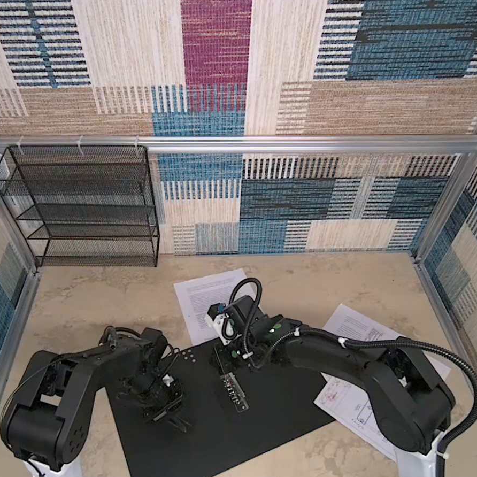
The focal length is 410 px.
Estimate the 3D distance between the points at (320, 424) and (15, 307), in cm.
89.7
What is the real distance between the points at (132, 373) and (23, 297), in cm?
67.4
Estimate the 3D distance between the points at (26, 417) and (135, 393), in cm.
31.0
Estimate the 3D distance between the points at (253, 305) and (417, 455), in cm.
35.7
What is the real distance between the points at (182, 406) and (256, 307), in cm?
25.7
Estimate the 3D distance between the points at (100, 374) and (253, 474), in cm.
47.1
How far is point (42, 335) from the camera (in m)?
1.071
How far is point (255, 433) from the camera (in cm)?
88.9
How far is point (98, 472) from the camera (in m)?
0.848
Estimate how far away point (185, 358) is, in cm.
101.0
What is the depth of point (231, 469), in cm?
84.7
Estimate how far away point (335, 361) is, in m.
0.604
